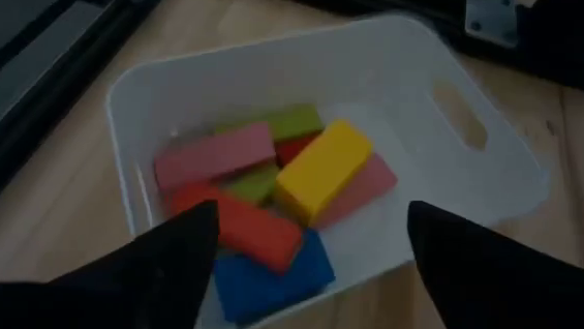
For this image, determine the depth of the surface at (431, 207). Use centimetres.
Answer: The camera is 9.8 centimetres from the surface at (431, 207).
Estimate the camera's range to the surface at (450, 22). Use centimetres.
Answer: Depth: 32.0 centimetres.
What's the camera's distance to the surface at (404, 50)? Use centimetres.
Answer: 21.8 centimetres, roughly.
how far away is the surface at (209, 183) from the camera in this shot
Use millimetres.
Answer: Roughly 190 millimetres from the viewpoint.
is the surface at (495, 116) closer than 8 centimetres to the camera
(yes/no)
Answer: no
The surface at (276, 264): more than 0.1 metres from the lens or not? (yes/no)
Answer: yes
